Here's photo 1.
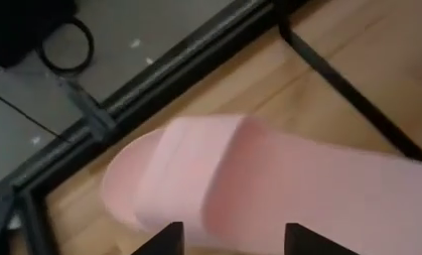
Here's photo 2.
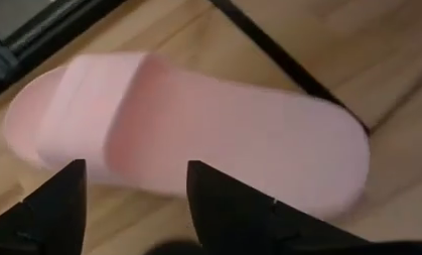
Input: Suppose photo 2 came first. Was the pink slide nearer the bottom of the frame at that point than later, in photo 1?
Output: No.
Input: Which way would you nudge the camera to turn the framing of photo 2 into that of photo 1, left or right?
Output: Left.
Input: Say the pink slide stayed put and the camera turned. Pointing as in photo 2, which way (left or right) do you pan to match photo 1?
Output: Left.
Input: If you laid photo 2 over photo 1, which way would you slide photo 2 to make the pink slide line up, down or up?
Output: Down.
